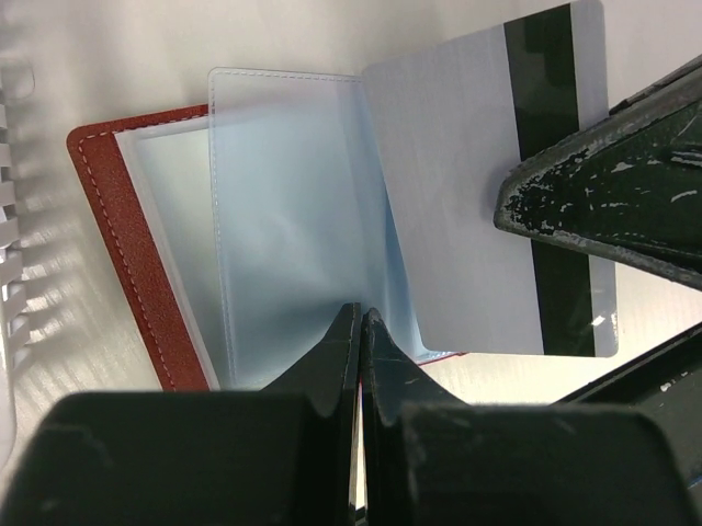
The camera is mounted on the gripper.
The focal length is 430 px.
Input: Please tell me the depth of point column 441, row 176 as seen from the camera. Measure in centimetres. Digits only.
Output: 10.9
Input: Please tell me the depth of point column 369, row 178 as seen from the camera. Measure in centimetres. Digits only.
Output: 14.0
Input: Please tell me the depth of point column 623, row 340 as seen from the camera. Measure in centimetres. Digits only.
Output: 19.6
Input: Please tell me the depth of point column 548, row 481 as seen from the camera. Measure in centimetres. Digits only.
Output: 3.0
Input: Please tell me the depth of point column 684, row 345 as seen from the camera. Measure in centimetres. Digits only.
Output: 21.1
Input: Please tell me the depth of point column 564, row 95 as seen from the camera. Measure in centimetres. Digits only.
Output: 9.1
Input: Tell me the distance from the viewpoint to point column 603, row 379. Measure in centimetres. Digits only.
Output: 19.9
